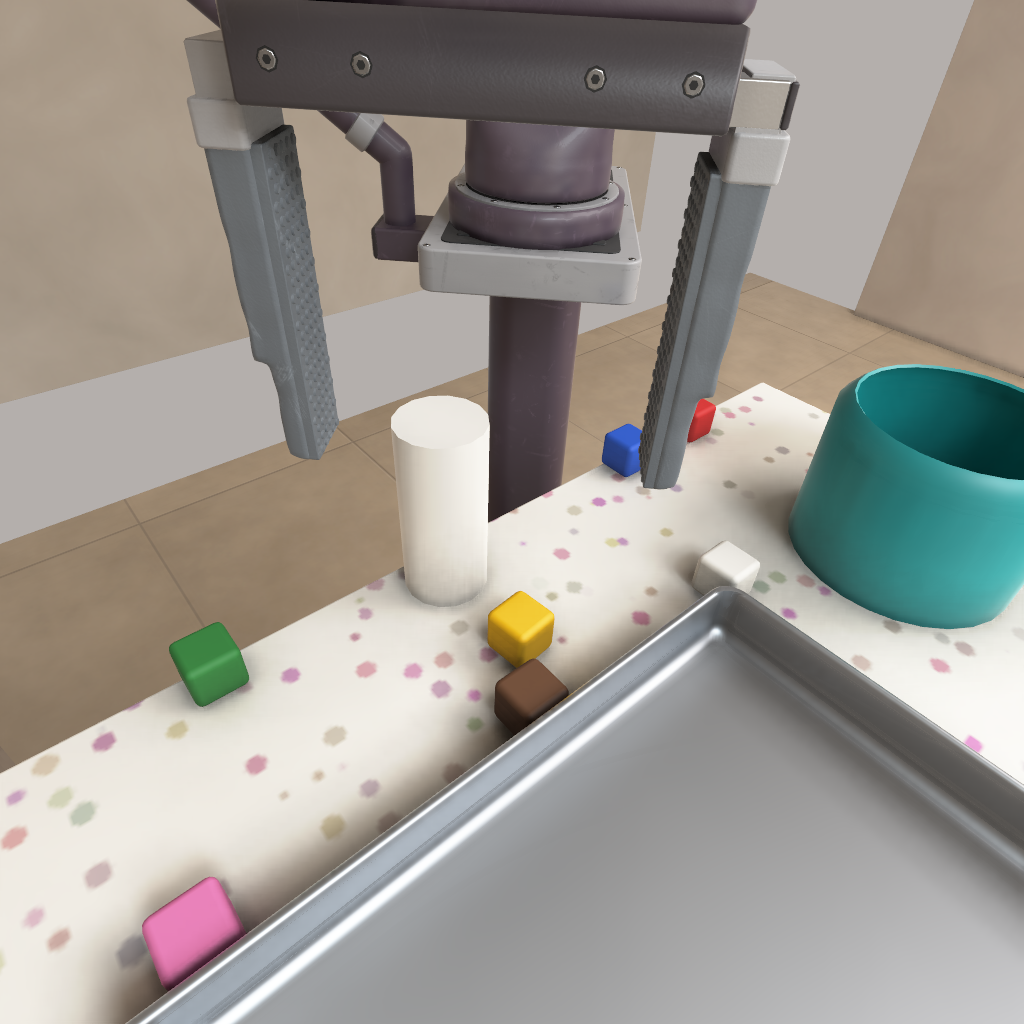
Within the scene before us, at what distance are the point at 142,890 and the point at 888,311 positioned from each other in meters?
3.144

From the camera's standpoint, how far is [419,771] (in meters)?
0.251

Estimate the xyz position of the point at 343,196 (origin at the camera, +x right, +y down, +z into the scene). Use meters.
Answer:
(-0.612, -1.145, 2.428)

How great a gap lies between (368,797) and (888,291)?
10.077 feet

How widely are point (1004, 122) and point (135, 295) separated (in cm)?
290.2

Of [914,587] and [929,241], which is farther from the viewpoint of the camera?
[929,241]

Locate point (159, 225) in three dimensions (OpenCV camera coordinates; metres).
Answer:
(-1.104, -0.897, 2.095)

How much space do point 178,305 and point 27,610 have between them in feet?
3.990

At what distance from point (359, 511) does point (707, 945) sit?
160.7 cm

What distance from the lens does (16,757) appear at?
1.194 meters

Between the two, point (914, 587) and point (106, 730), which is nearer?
point (106, 730)

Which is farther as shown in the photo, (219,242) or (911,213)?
(911,213)

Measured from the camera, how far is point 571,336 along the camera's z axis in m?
0.656

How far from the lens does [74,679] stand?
4.336 feet

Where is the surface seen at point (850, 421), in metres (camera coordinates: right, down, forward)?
(0.154, -0.041, 0.305)

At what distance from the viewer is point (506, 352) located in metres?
0.663

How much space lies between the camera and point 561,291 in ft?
1.495

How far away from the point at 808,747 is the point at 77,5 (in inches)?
92.99

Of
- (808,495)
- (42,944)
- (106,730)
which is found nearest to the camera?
(42,944)

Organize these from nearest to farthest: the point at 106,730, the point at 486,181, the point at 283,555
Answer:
the point at 106,730
the point at 486,181
the point at 283,555

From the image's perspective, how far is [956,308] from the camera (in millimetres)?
2531

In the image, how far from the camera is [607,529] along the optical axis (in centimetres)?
36.0

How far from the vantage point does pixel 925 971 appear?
0.204 m
